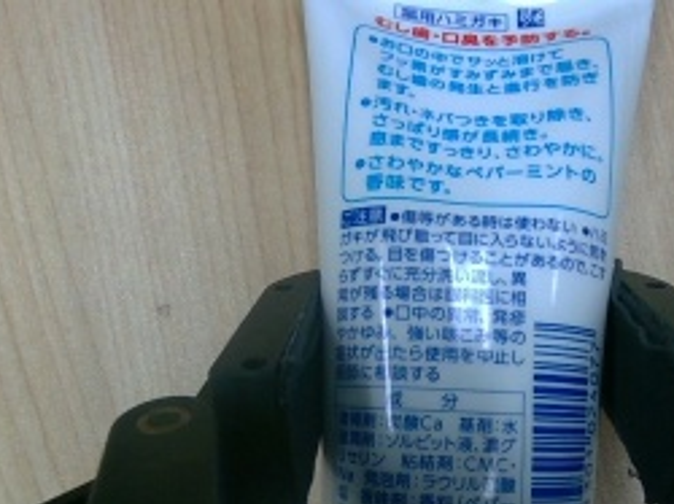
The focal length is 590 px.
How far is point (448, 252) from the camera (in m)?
0.081
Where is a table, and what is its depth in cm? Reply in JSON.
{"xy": [55, 203], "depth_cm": 11.3}
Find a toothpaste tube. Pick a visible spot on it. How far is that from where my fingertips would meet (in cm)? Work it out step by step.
Where the fingertips would meet: pixel (476, 357), depth ≈ 11.2 cm
Toothpaste tube: pixel (465, 270), depth ≈ 8.1 cm
Forward = object depth - fingertip depth = 8.1 - 11.2 = -3.1 cm
Right of the fingertips ≈ -0.5 cm
Down from the fingertips ≈ -1.4 cm
Straight-line distance = √(forward² + right² + down²) = √((-3.1)² + (-0.5)² + (-1.4)²) = 3.4 cm
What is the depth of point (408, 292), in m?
0.081
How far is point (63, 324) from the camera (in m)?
0.114
